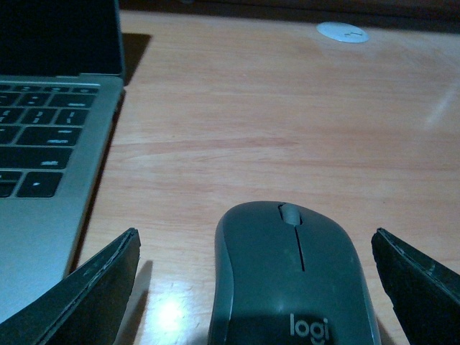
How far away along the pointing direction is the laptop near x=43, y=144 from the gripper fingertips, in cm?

6.8 centimetres

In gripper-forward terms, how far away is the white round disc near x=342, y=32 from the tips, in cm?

34.1 centimetres

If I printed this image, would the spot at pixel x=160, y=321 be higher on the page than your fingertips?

No

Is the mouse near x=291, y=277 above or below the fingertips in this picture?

Below

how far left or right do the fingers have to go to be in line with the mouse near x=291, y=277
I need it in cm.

Right: 1.2 centimetres

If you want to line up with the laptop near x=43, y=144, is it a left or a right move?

Left

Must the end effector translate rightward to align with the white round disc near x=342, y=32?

Yes

